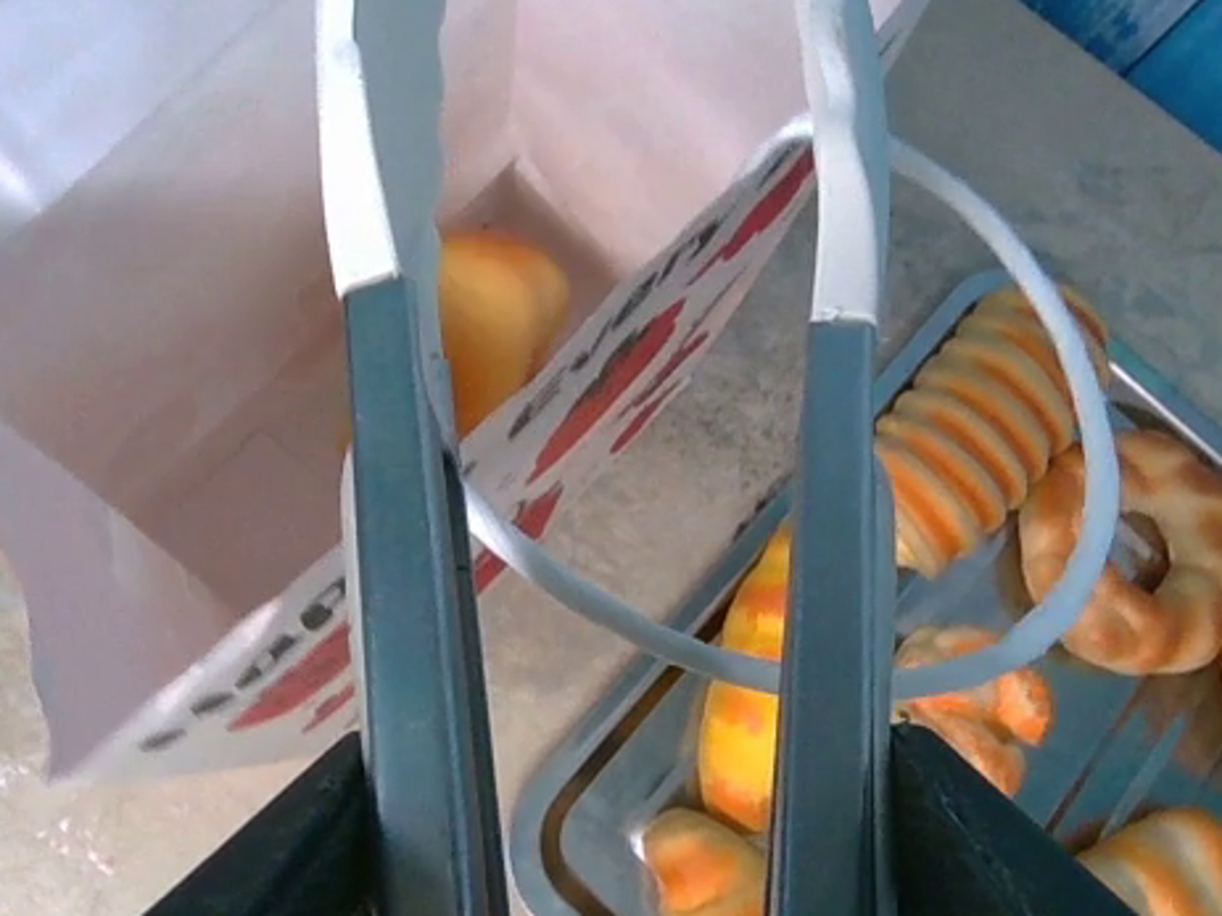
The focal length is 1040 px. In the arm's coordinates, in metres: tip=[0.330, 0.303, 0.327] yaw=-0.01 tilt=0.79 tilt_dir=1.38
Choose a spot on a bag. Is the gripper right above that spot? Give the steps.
Bag: pixel (48, 207)
Going straight down, the gripper lands at: (497, 748)
Error right in the image: about -0.108 m
Error up in the image: about 0.113 m
Image right, in the arm's axes = (cos(yaw), sin(yaw)) = (cos(-0.01), sin(-0.01)) = (1.000, -0.010)
Image up, in the arm's axes = (-sin(yaw), cos(yaw)) = (0.010, 1.000)
Move = error right * image right + error up * image up = -0.108 * (1.000, -0.010) + 0.113 * (0.010, 1.000) = (-0.107, 0.114) m
Target = tip + move = (0.330, 0.303) + (-0.107, 0.114) = (0.223, 0.417) m
Distance to move = sqrt((-0.107)^2 + 0.114^2) = 0.156 m
Lined up (within 0.02 m)? 0.156 >= 0.02, so no
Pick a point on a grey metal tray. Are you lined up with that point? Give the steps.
Grey metal tray: pixel (1133, 748)
Going straight down, the gripper lands at: (497, 748)
Error right in the image: about 0.267 m
Error up in the image: about -0.001 m
Image right, in the arm's axes = (cos(yaw), sin(yaw)) = (cos(-0.01), sin(-0.01)) = (1.000, -0.010)
Image up, in the arm's axes = (-sin(yaw), cos(yaw)) = (0.010, 1.000)
Move = error right * image right + error up * image up = 0.267 * (1.000, -0.010) + (-0.001) * (0.010, 1.000) = (0.267, -0.004) m
Target = tip + move = (0.330, 0.303) + (0.267, -0.004) = (0.597, 0.299) m
Distance to move = sqrt(0.267^2 + (-0.004)^2) = 0.267 m
Lined up (within 0.02 m)? 0.267 >= 0.02, so no
